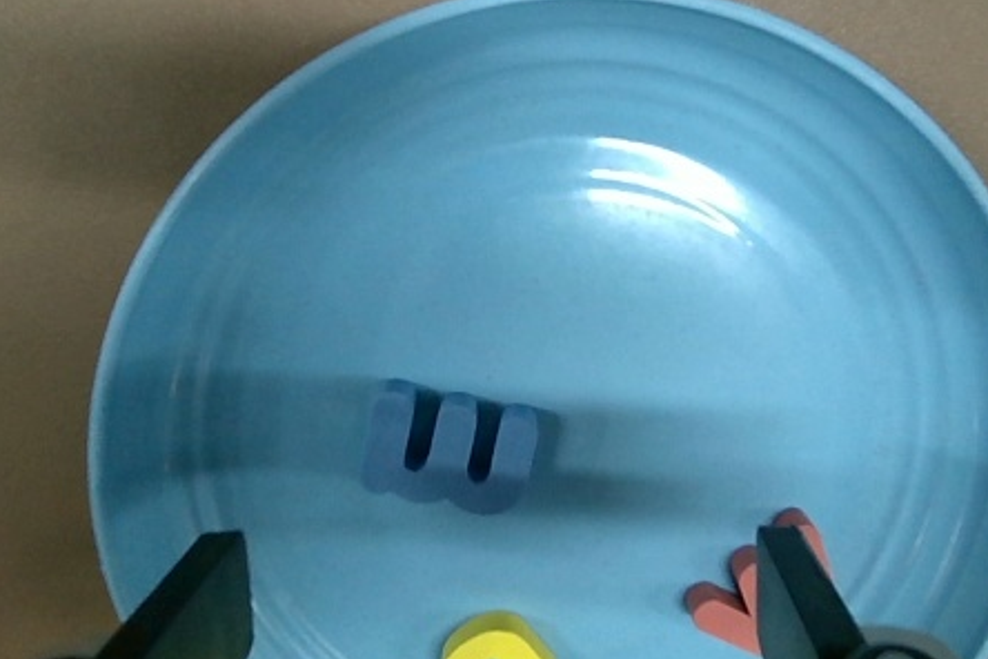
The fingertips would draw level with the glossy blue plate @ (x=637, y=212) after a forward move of 3.4 cm.
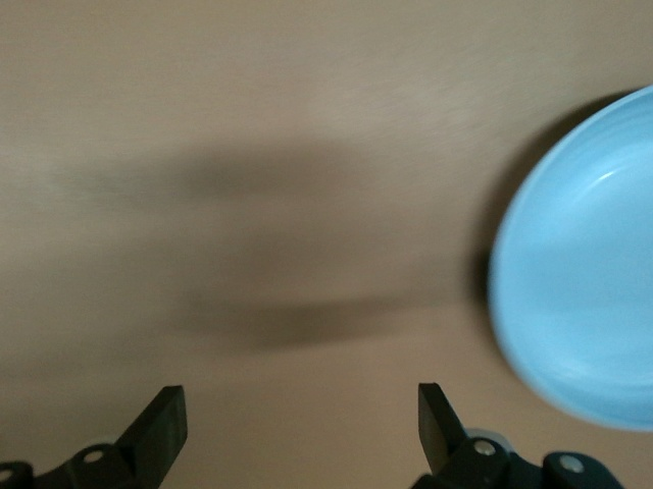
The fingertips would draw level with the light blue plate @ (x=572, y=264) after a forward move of 7.2 cm.
